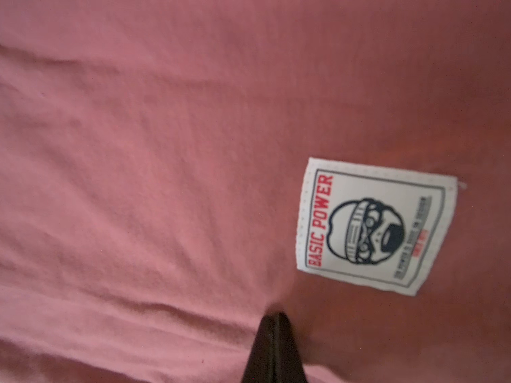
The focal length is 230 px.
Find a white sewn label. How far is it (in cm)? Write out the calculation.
Location: (375, 214)
Opposite edges: (298, 217), (444, 237)
Span in the image = √((444 − 298)² + (237 − 217)²) = 147 px
Actual span ≈ 4.6 cm
Depth = focal length × actual span ÷ span in the image = 230 × 4.6 ÷ 147 = 7.2 cm
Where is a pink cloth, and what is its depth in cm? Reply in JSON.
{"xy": [134, 126], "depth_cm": 7.7}
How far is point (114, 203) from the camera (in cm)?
8.6
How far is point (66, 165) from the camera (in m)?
0.086
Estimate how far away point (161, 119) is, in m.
0.075
